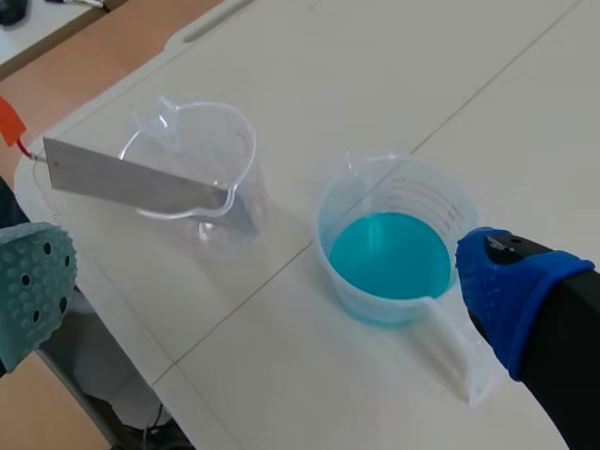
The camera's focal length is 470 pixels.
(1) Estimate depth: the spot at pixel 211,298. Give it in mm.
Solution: 344 mm
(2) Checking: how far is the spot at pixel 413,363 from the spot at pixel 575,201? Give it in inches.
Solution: 6.9 in
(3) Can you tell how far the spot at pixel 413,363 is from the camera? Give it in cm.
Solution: 30.2 cm
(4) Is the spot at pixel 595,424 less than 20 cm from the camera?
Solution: yep
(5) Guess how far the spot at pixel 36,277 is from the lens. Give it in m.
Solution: 0.101 m
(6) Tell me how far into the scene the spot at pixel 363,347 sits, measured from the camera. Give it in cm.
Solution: 31.2 cm
